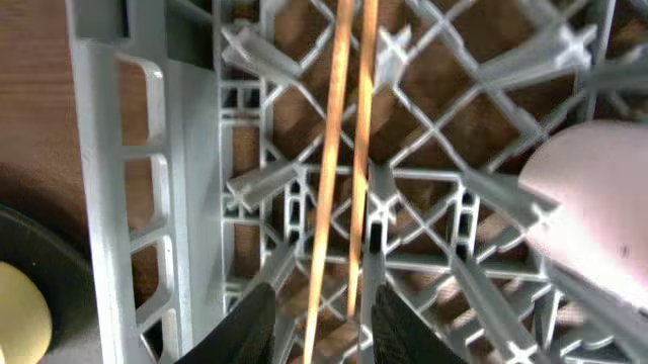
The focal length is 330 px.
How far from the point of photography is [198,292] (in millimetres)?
185

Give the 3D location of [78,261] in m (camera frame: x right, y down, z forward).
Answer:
(-0.180, 0.060, 0.242)

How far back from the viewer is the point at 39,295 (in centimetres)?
25.3

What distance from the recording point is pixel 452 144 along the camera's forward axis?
0.612 ft

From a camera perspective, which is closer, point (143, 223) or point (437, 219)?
point (437, 219)

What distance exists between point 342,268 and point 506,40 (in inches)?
6.26

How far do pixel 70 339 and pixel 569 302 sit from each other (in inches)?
14.26

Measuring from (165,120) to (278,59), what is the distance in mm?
61

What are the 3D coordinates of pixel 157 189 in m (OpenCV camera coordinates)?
(-0.080, 0.004, 0.159)

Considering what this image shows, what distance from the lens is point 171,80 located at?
0.505ft

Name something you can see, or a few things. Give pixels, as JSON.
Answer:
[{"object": "pink cup", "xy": [597, 202]}]

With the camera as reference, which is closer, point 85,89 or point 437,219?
point 85,89

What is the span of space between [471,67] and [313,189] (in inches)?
4.31

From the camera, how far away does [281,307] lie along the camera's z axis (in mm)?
223

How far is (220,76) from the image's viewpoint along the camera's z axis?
194 mm

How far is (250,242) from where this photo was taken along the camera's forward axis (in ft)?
0.733

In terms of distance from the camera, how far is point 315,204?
0.200 metres

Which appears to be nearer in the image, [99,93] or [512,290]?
[99,93]
